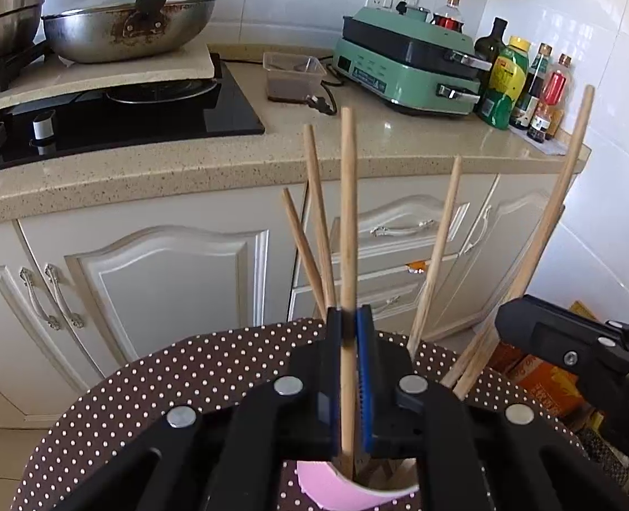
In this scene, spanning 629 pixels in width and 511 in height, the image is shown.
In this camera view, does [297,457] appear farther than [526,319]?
No

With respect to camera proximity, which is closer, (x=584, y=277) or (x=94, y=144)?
(x=94, y=144)

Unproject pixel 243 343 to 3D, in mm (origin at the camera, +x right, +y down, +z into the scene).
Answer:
(-69, 85, 318)

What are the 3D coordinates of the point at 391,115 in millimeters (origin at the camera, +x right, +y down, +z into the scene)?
(144, -266, 605)

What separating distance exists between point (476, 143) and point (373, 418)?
2.112ft

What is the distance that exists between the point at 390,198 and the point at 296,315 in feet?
0.945

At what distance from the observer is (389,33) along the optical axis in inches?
21.62

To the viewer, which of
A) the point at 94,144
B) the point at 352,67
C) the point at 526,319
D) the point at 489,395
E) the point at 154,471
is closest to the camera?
the point at 154,471

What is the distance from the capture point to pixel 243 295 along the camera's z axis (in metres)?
0.565

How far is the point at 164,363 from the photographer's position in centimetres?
28.6

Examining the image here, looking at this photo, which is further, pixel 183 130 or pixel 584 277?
pixel 584 277

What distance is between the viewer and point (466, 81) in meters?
0.571

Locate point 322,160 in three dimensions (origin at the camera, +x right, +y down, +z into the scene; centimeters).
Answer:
(1.0, -12.0, 42.6)

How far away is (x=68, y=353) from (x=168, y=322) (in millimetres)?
225

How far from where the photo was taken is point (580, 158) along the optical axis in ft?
2.356

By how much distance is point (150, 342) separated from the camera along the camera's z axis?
561 millimetres

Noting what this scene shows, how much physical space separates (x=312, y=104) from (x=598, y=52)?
0.837 metres

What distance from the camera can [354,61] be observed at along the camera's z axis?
2.154ft

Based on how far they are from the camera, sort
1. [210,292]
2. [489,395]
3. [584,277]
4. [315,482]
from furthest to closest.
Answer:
[584,277], [210,292], [489,395], [315,482]

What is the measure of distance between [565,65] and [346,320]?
0.986 meters

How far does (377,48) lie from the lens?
23.20 inches

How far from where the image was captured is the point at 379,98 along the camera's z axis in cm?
67.7

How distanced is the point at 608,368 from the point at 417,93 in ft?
2.001
